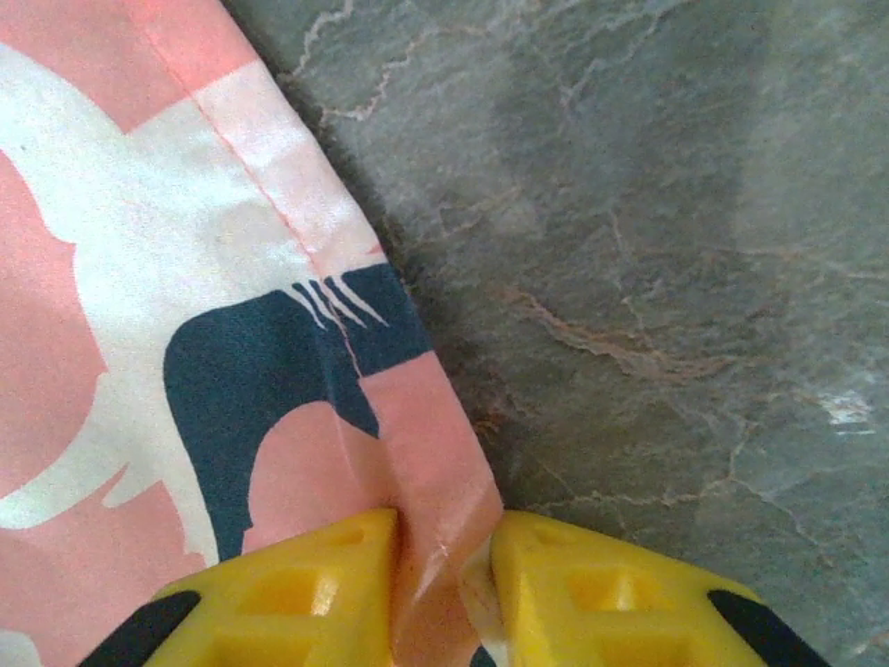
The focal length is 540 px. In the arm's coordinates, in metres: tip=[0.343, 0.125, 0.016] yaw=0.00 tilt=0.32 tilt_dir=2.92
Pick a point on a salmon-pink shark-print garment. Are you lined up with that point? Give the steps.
Salmon-pink shark-print garment: at (224, 382)
Where the gripper would land: (452, 533)
Gap right in the image ≈ -0.035 m
Gap up in the image ≈ 0.028 m
Image right, in the arm's axes = (cos(yaw), sin(yaw)) = (cos(0.00), sin(0.00)) = (1.000, 0.000)
Image up, in the arm's axes = (-sin(yaw), cos(yaw)) = (0.000, 1.000)
Move = gap right × image right + gap up × image up = -0.035 × (1.000, 0.000) + 0.028 × (0.000, 1.000) = (-0.035, 0.028) m
Target = tip + move = (0.343, 0.125) + (-0.035, 0.028) = (0.308, 0.153) m
Length of the move = √((-0.035)² + 0.028²) = 0.045 m
Lined up (within 0.02 m)? 0.045 ≥ 0.02, so no
